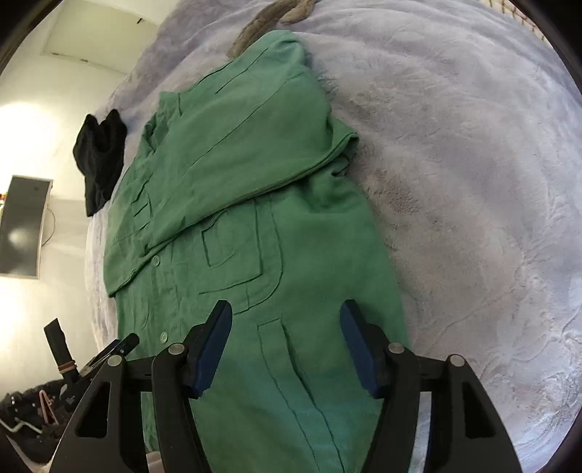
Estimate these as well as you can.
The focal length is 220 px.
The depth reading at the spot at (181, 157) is 24 cm.
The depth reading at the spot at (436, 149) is 10 cm.
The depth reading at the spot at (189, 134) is 24 cm.
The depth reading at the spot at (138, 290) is 29 cm.
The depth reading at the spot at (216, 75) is 22 cm.
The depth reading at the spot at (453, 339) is 8 cm.
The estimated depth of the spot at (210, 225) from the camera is 19 cm.
